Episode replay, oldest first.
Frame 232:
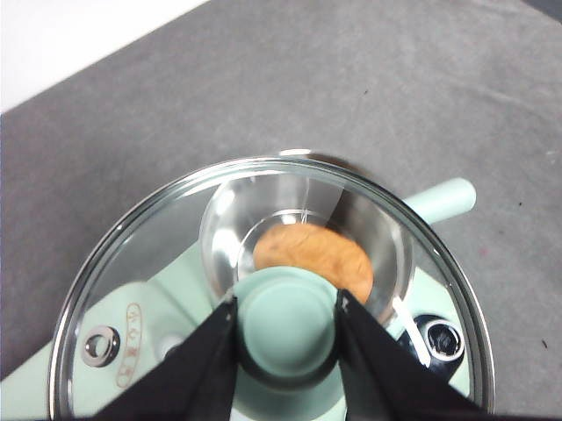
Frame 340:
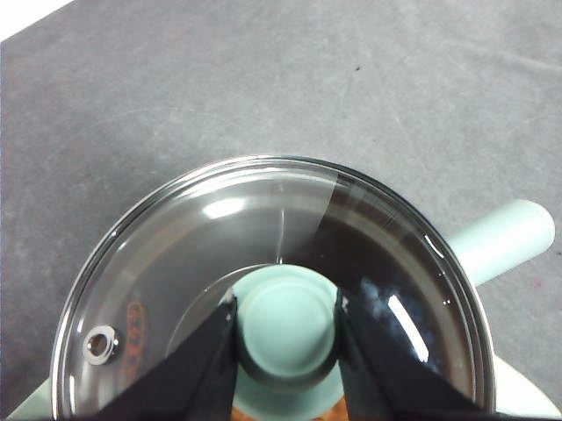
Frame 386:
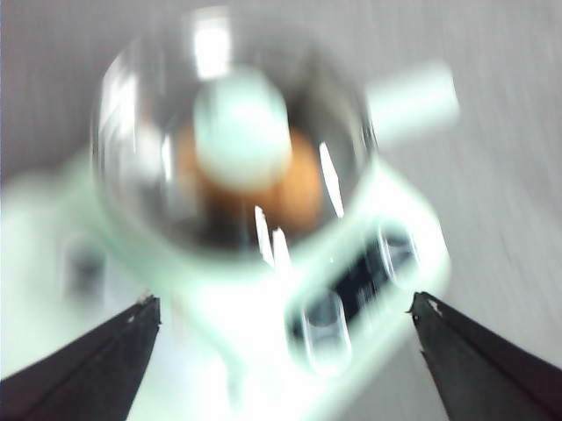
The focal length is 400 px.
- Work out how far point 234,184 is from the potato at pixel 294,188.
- 36 mm or so.
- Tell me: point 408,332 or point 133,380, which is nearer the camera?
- Point 133,380 is closer to the camera.
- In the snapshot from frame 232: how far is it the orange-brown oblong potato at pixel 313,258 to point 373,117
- About 386 mm, straight-line.
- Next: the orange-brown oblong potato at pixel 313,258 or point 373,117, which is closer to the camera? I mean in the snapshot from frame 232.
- The orange-brown oblong potato at pixel 313,258 is in front.
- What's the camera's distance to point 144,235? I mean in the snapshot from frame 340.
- That's 169 mm.
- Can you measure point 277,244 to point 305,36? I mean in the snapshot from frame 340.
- They're about 315 mm apart.
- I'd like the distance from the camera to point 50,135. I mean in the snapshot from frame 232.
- It's 475 mm away.
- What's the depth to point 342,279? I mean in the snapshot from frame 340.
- I'd say 178 mm.
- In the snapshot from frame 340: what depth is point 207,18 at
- Its depth is about 428 mm.
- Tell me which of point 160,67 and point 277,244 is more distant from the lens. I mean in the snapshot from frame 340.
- Point 160,67 is further.
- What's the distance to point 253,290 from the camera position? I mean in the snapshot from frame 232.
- Looks like 115 mm.
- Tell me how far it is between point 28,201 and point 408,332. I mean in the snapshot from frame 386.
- About 315 mm apart.
